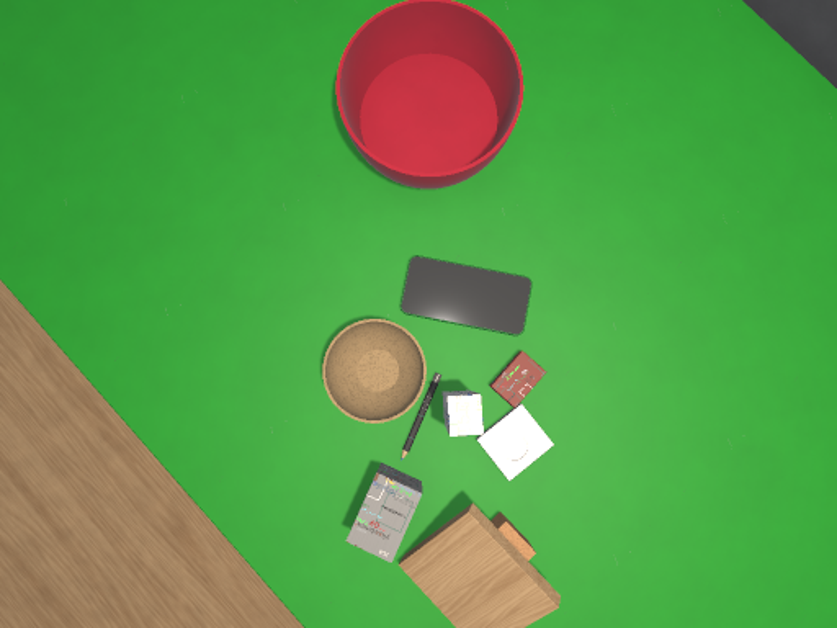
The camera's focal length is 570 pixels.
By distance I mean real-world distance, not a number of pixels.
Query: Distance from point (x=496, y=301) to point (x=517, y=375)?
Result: 9.5 centimetres
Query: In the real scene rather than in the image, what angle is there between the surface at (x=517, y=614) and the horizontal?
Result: 30 deg
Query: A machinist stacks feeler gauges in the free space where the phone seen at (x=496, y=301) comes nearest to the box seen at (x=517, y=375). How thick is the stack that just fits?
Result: 1.9 centimetres
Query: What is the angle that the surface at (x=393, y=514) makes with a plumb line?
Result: 90 deg
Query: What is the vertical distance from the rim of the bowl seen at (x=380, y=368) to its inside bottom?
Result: 5.6 centimetres
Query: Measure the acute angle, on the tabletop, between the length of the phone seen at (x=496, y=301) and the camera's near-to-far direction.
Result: 77 deg
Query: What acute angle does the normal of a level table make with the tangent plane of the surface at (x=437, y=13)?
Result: 4 deg
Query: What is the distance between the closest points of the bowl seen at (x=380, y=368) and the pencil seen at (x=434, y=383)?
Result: 2.4 centimetres
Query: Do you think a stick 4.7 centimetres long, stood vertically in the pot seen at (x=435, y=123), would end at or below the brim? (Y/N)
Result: Y
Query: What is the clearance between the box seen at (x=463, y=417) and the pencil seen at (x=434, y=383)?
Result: 0.9 centimetres
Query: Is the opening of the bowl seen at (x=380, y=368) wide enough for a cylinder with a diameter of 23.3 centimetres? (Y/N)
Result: N
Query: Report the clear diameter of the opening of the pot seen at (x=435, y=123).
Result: 20.8 centimetres
